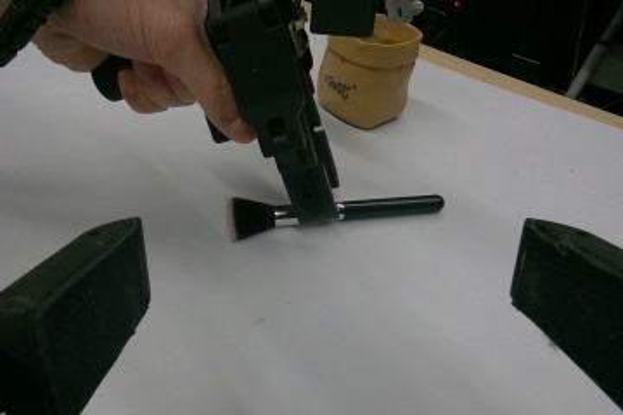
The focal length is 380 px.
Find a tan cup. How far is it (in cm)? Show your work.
Position in the image: (367, 64)
Edges: (323, 60), (407, 80)
Size in pixels = √((407 - 323)² + (80 - 60)²) = 86 px
Actual size ≈ 7.4 cm
Distance from the camera = focal length × actual size / size in pixels = 380 × 7.4 / 86 = 32.7 cm
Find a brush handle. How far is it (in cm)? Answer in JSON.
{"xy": [412, 204], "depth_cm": 25.5}
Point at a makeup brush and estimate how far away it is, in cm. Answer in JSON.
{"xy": [255, 217], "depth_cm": 23.8}
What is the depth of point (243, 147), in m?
0.309
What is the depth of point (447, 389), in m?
0.176
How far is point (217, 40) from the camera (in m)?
0.158
